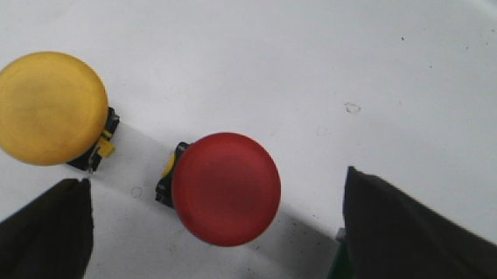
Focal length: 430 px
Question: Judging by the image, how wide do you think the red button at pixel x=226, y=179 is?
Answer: ~1.5 in.

